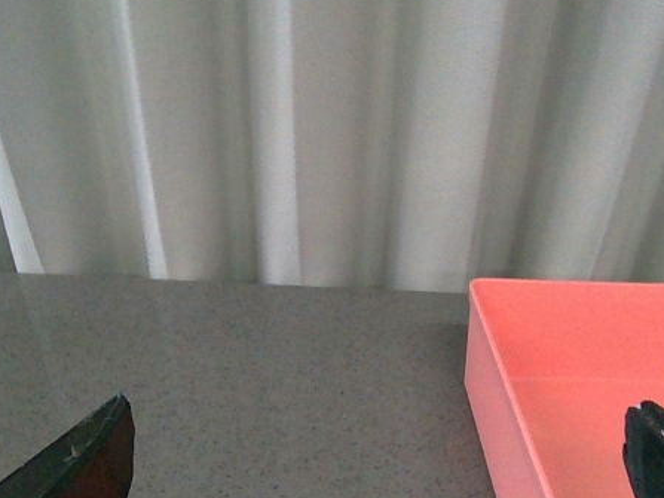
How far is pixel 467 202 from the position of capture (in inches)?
25.22

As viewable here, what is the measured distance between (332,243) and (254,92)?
0.610 feet

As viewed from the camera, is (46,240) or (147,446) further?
(46,240)

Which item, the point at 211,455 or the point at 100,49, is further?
the point at 100,49

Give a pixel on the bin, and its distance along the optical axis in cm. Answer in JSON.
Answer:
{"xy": [542, 483], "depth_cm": 30.4}

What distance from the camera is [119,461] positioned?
3.60 inches

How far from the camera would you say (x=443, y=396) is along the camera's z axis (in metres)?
0.53

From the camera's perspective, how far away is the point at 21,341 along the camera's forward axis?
1.940 ft

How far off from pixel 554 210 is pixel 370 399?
0.31 m

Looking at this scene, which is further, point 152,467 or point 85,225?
point 85,225

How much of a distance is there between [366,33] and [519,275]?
34.2cm

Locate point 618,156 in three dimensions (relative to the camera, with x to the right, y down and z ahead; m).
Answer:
(0.287, -0.092, 0.601)

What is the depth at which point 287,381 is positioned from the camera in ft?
1.78

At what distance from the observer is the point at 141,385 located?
534 mm

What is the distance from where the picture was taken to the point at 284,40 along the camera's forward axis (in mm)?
569

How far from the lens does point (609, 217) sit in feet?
2.08

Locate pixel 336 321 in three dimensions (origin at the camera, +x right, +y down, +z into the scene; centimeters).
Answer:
(0.5, 7.9, 63.4)

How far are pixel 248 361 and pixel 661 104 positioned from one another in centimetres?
47.9
